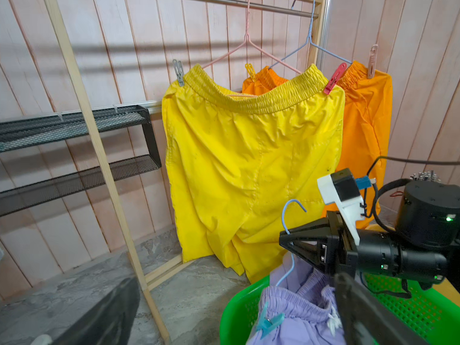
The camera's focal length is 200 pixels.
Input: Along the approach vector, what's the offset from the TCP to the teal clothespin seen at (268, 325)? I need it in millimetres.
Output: Roughly 91 mm ahead of the tips.
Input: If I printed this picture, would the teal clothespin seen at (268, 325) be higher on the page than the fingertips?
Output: No.
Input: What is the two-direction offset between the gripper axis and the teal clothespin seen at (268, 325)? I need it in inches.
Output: It's 1.7 in right and 8.3 in down.
